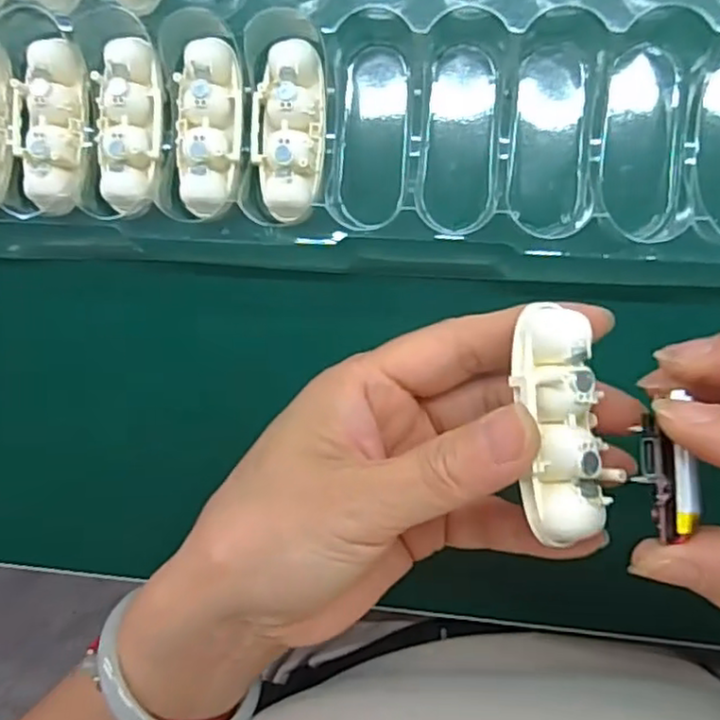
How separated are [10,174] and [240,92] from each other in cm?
9.7

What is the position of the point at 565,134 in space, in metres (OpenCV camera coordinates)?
(0.074, -0.081, 0.239)

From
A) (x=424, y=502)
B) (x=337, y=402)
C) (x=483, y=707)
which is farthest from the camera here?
(x=483, y=707)

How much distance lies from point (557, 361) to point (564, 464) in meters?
0.03

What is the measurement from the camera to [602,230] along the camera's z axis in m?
0.22

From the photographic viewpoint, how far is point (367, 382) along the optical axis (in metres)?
0.20

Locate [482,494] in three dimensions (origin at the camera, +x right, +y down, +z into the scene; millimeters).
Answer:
(32, 35, 173)

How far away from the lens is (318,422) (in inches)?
7.68

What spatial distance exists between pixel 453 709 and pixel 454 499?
3.94 inches

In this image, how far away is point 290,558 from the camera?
18.0cm

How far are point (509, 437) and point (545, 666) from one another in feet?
0.41

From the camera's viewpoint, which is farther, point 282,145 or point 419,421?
point 282,145

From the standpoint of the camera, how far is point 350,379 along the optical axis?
0.658ft

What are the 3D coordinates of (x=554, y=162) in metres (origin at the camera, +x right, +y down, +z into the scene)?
(0.070, -0.071, 0.241)

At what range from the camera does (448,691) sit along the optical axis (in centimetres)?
24.1

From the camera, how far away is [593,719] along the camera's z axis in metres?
0.21

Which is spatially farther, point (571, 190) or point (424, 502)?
point (571, 190)

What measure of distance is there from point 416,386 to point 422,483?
0.118 ft

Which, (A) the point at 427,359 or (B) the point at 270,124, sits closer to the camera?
(A) the point at 427,359

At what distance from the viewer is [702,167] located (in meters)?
0.24

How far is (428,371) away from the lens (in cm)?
20.1

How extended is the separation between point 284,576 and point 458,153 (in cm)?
16.0

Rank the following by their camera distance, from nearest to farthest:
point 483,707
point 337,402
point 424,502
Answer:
1. point 424,502
2. point 337,402
3. point 483,707
